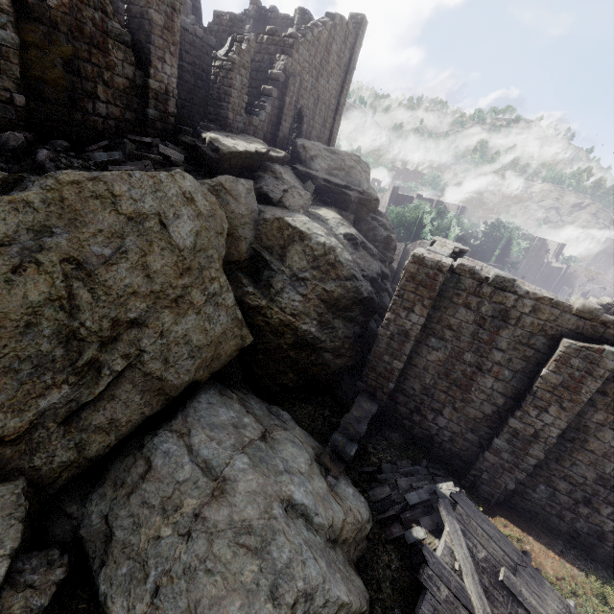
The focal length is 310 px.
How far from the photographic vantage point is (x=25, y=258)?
6.25 meters

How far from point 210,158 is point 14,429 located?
395 inches

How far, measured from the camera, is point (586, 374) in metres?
8.88

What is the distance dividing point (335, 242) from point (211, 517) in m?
9.75

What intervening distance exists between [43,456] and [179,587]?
3760 millimetres

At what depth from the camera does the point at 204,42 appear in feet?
61.2

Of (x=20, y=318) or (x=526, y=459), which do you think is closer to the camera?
(x=20, y=318)

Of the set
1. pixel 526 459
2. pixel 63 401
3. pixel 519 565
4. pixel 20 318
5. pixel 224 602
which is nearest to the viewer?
pixel 224 602

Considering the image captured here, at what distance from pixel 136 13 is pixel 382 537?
1877 centimetres

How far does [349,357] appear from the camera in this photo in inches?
516

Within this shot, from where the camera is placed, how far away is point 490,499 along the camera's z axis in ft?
36.3

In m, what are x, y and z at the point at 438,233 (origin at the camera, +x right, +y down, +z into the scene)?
(19.01, -10.58, 44.25)

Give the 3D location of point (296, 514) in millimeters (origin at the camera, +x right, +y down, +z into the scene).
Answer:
(-231, 4757, 7031)

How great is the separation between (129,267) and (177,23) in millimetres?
10296

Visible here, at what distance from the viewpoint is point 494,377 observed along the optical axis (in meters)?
10.4

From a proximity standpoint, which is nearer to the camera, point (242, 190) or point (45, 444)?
point (45, 444)

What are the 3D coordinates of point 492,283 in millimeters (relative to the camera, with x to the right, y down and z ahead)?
(5867, -743, 9703)

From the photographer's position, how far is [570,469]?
1007 cm

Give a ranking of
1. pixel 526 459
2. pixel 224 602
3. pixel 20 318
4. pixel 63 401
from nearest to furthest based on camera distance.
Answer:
pixel 224 602, pixel 20 318, pixel 63 401, pixel 526 459

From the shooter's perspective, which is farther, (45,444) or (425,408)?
(425,408)

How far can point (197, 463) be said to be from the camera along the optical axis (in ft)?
24.5

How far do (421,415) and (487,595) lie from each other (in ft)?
17.6

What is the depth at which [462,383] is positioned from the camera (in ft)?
36.1
